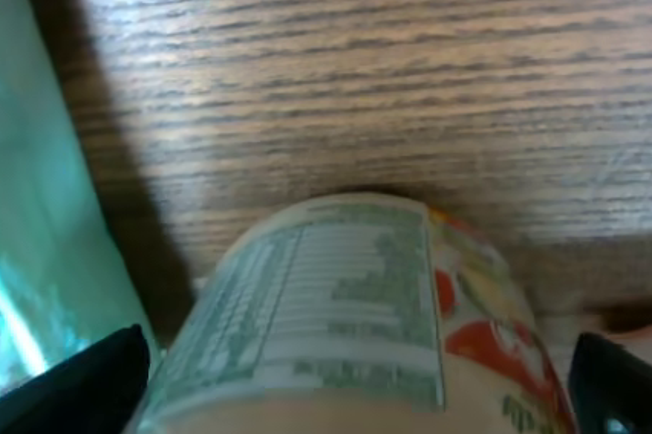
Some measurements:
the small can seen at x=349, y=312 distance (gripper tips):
3 centimetres
